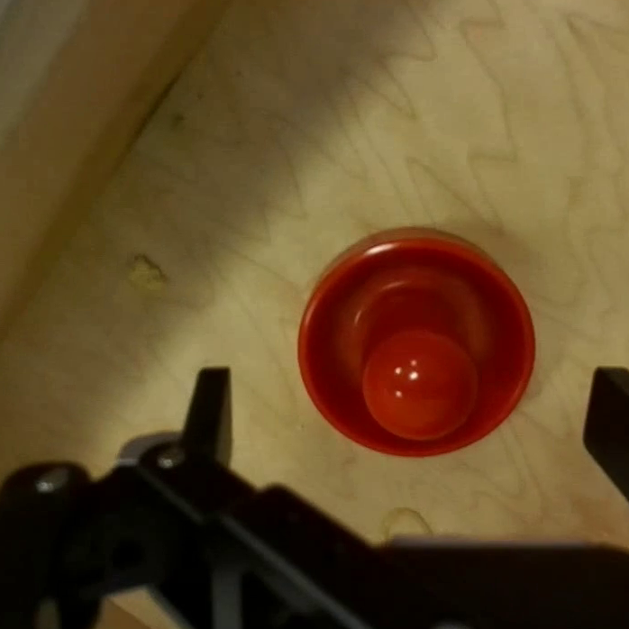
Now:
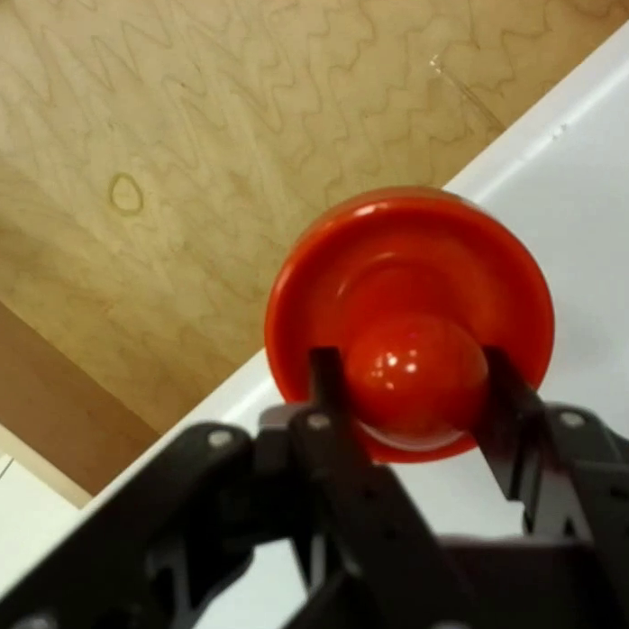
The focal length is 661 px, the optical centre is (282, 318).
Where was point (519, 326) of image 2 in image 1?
moved
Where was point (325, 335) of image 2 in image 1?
moved
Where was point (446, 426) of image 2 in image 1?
moved
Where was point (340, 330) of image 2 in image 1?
moved
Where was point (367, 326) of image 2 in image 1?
moved
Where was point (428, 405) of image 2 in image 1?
moved
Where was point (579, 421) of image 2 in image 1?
on the gripper
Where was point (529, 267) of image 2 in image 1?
moved
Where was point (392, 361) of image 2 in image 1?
moved
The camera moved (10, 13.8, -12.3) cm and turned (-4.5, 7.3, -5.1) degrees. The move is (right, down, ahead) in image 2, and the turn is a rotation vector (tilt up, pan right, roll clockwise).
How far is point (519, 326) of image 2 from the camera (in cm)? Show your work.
In image 1: it moved, so can't triangulate
Estimated depth: about 17.3 cm
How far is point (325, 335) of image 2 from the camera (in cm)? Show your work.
In image 1: it moved, so can't triangulate
Estimated depth: about 18.0 cm
